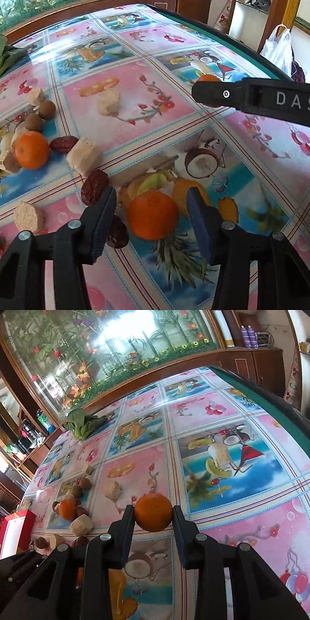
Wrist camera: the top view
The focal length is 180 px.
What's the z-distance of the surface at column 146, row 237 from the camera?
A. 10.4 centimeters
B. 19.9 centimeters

A.

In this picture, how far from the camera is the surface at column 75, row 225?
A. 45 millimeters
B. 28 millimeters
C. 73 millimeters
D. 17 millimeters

C.

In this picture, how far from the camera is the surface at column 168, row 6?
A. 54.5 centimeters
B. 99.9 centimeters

B.

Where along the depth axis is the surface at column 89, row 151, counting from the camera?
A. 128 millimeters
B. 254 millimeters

A.

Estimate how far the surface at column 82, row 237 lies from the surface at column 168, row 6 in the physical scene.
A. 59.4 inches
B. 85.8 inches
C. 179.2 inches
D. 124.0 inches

A.

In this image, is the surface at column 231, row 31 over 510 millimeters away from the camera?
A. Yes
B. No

A.

